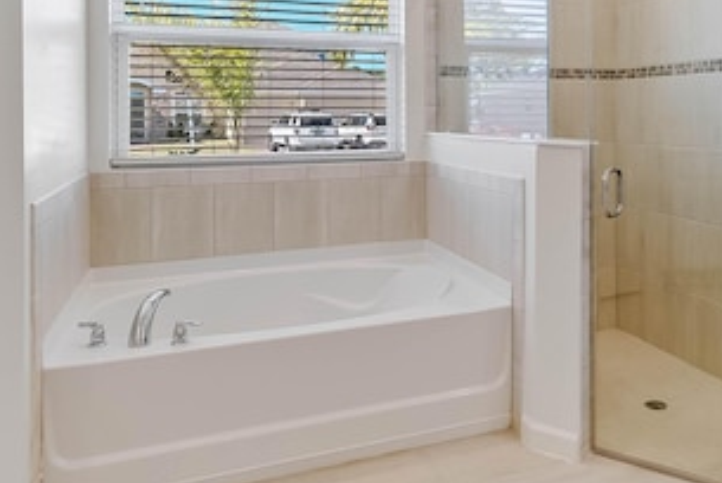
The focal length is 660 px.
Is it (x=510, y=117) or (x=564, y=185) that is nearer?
(x=564, y=185)

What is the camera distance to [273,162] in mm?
3219

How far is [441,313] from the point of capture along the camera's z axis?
2.43 m

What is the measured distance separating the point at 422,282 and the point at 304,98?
1051mm

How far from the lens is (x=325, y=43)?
3162 mm

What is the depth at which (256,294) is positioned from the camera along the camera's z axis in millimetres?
3118

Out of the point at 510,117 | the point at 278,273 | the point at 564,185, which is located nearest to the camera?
the point at 564,185

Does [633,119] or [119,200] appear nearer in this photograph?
[633,119]

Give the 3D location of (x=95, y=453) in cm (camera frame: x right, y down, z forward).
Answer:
(-73, 59, 226)

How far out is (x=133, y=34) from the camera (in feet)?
9.94

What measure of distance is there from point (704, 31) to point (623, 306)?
1.15 m

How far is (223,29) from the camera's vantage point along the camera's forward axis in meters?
3.07

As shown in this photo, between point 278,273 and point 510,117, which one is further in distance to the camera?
point 278,273

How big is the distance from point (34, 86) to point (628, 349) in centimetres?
224

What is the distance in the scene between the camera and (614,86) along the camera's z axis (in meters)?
2.50

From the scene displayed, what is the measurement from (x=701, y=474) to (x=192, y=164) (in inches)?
93.2

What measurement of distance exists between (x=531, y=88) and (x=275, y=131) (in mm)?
1261

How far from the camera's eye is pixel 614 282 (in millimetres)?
2395

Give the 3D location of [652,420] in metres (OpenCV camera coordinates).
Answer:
(1.09, 0.66, 2.41)

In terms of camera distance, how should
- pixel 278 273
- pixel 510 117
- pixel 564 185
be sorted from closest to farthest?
pixel 564 185, pixel 510 117, pixel 278 273

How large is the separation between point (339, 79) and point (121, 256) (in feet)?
3.98

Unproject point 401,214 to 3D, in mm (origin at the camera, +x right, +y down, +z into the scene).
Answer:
(218, -144, 3324)

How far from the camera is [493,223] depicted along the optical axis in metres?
2.61
